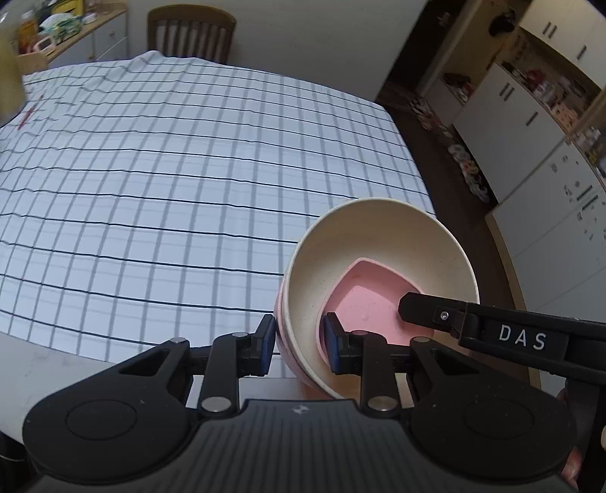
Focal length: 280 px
**Between the wooden chair located at (189, 32) and the point at (128, 78), how far is it, in centimeters?**
Around 72.7 cm.

**depth of the counter located at (159, 182)
Answer in centimeters.**
Around 35.9 cm.

**Taking depth into account, what's the distance between the point at (532, 164) and the cream bowl located at (363, 243), in centimeters?**
Around 211.8 cm.

**Checking: how far is the small pink bowl from my camera right now, in centimeters?**
Around 16.6 cm.

